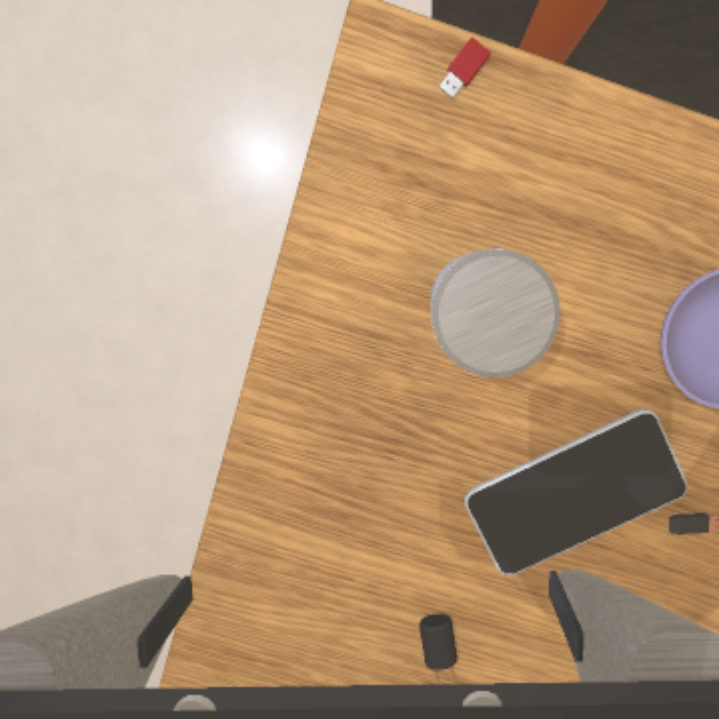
(1) Do you think the USB stick seen at (465, 67) or the can seen at (495, 313) is closer to the camera?
A. the USB stick B. the can
Solution: B
(2) Work out how far the plug seen at (439, 643) is from the camera's viewpoint.
A. 501 mm B. 755 mm C. 1715 mm D. 1138 mm
Solution: A
(3) Determine whether the spot at (365, 599) is located at a distance greater than 770 mm from the camera.
A. Yes B. No
Solution: B
(4) Tell me the distance from the viewpoint to the phone seen at (577, 491).
A. 4310 mm B. 1008 mm C. 2085 mm D. 488 mm
Solution: D
(5) Please compute the straight-line distance between the spot at (409, 547) and the plug seen at (439, 643).
A. 204 mm B. 76 mm C. 125 mm
Solution: B
(6) Tell me the distance from the viewpoint to the spot at (341, 199).
A. 932 mm B. 483 mm
Solution: B
